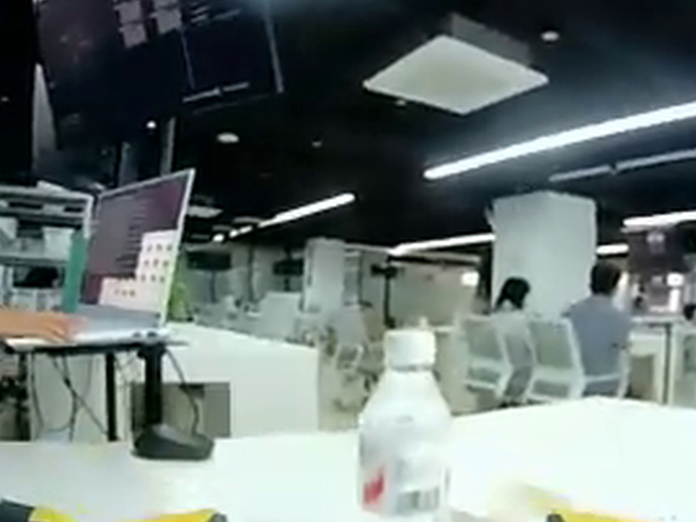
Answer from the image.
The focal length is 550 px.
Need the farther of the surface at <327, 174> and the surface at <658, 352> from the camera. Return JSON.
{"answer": "surface at <327, 174>"}
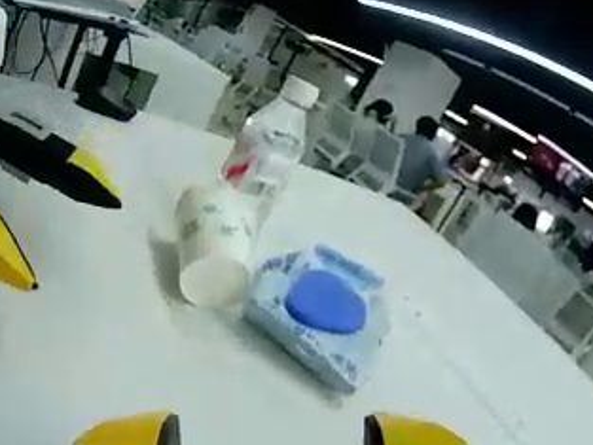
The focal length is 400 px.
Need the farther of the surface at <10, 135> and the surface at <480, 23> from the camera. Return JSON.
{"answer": "surface at <480, 23>"}
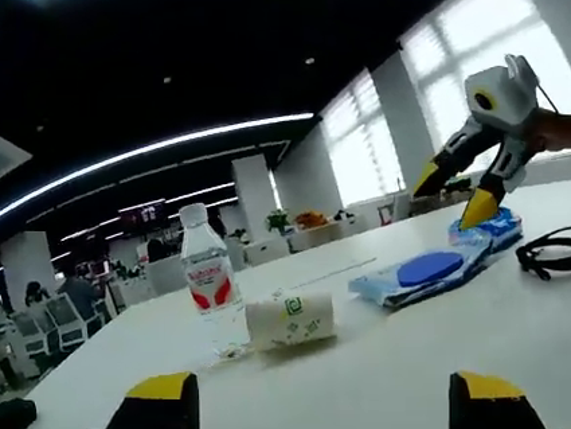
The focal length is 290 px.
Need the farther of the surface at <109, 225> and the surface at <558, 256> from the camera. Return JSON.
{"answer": "surface at <109, 225>"}
